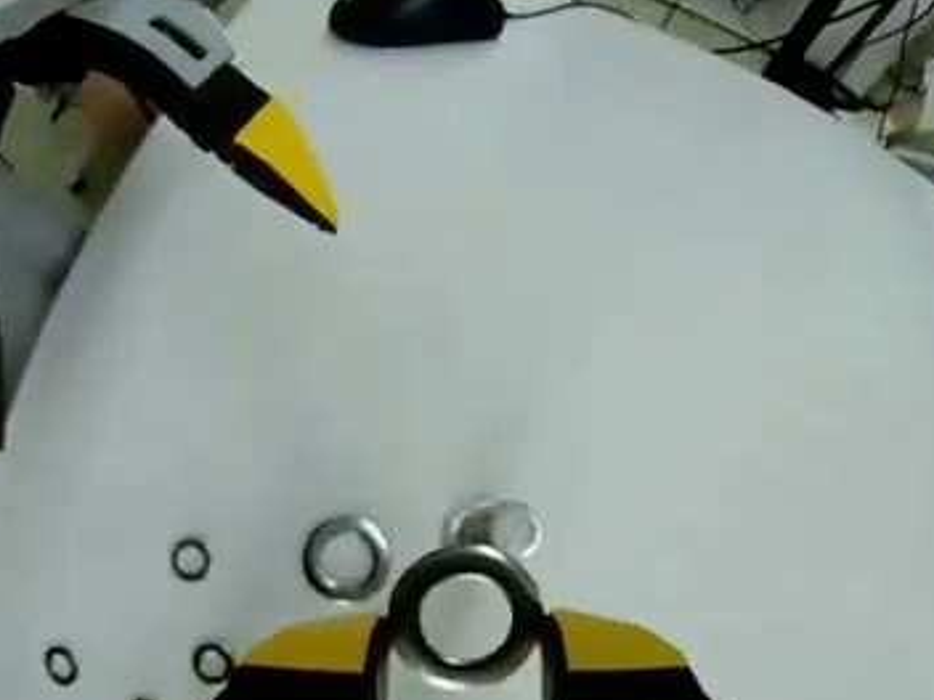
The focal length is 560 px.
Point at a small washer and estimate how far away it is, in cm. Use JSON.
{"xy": [335, 528], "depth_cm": 22.1}
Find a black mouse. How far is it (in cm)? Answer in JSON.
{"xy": [401, 6], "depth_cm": 28.8}
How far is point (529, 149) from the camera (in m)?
0.294
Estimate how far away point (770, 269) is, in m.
0.290
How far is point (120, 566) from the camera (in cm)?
20.5
